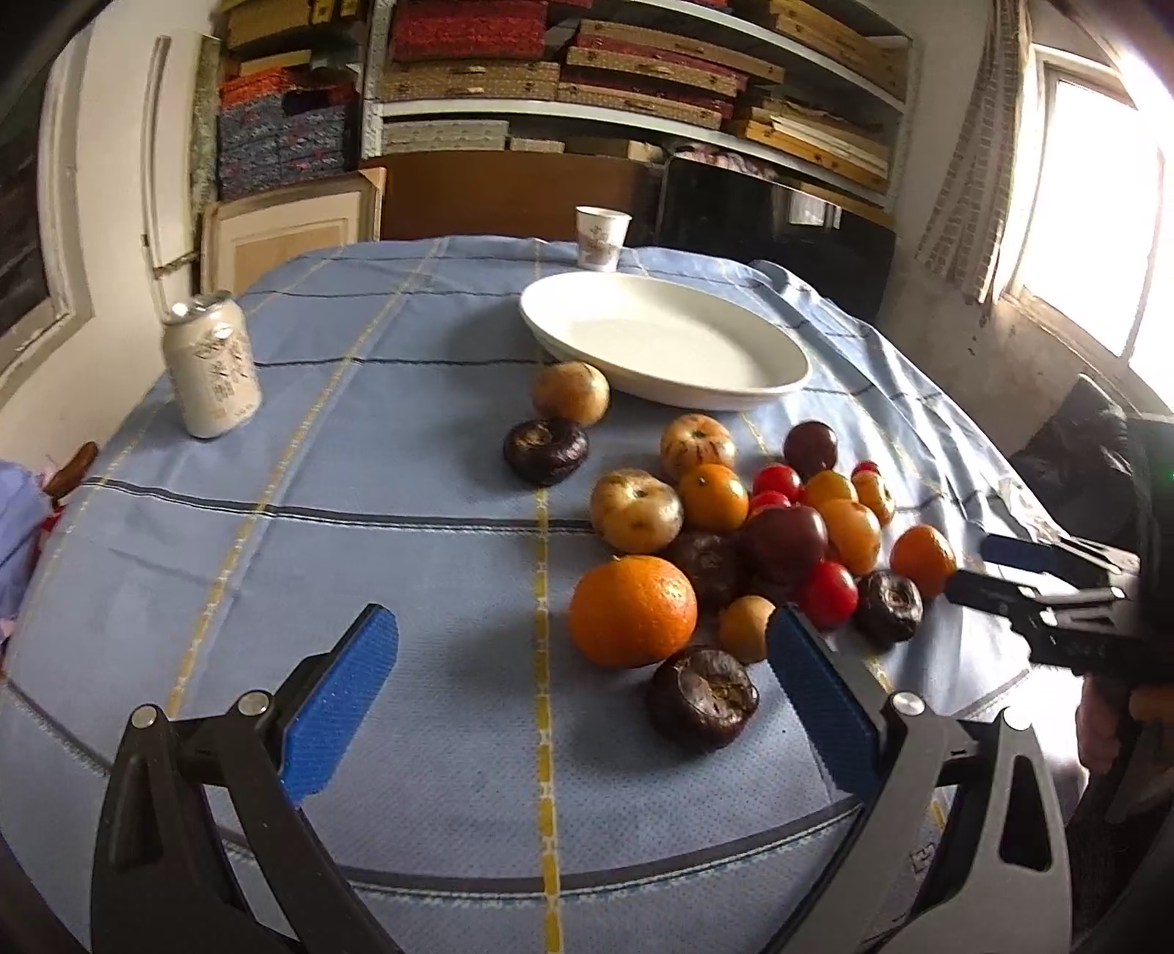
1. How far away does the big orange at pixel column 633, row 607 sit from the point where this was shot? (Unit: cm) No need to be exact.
15 cm or so.
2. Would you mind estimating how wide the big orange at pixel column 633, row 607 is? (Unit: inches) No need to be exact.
Around 2 in across.
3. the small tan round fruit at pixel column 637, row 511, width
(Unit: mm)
I'd say 44 mm.
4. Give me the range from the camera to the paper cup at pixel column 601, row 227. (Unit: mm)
It's about 532 mm away.
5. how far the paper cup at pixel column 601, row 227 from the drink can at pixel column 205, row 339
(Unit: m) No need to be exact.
I get 0.49 m.
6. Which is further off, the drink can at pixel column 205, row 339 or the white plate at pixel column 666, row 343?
The more distant is the white plate.
